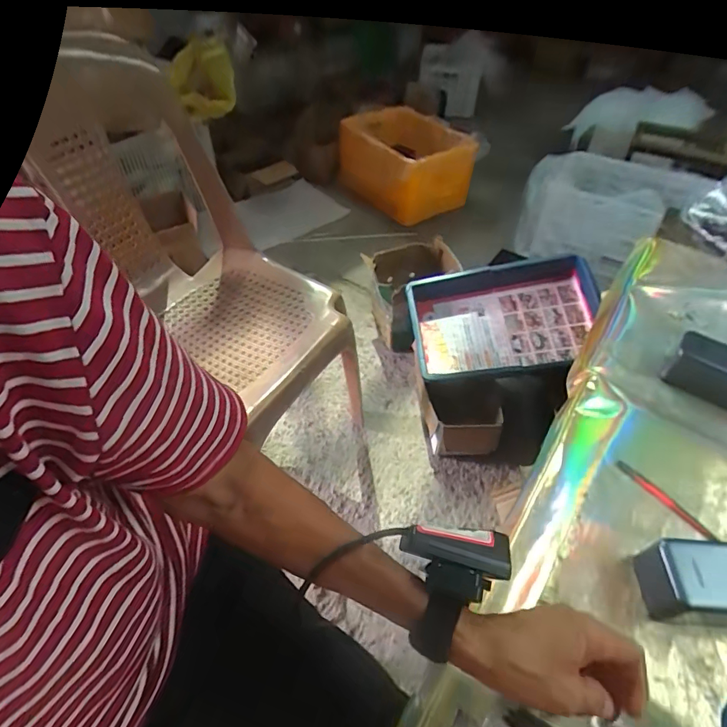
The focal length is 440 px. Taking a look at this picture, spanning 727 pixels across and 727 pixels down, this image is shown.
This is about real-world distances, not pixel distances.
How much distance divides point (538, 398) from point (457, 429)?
0.325 meters

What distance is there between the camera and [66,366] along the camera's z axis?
187 mm

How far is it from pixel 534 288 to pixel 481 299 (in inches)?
5.00

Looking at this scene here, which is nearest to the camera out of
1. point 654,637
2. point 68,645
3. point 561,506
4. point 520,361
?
point 68,645

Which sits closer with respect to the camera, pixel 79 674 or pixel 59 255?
pixel 59 255

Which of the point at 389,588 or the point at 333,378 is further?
the point at 333,378

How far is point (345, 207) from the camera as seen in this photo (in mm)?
1664

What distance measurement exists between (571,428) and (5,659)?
1.663 ft

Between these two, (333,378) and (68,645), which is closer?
(68,645)

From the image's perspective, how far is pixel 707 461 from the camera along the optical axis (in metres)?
0.461

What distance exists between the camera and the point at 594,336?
63.6 cm

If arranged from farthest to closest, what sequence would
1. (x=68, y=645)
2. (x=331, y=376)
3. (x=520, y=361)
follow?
1. (x=331, y=376)
2. (x=520, y=361)
3. (x=68, y=645)

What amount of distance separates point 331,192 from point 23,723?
1753 millimetres

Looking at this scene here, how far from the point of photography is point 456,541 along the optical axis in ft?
0.954

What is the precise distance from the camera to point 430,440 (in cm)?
102.9

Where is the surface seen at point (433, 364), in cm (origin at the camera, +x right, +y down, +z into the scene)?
(17.0, 0.4, 107.2)

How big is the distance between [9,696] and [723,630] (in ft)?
1.600

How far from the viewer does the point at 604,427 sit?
19.22 inches

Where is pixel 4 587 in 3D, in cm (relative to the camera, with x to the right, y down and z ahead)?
(-15.7, 9.8, 19.3)

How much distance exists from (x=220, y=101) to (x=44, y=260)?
54.83 inches

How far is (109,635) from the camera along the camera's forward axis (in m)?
0.254

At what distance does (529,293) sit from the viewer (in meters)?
1.057

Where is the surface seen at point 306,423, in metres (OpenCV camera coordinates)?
(-0.144, 0.152, 1.107)
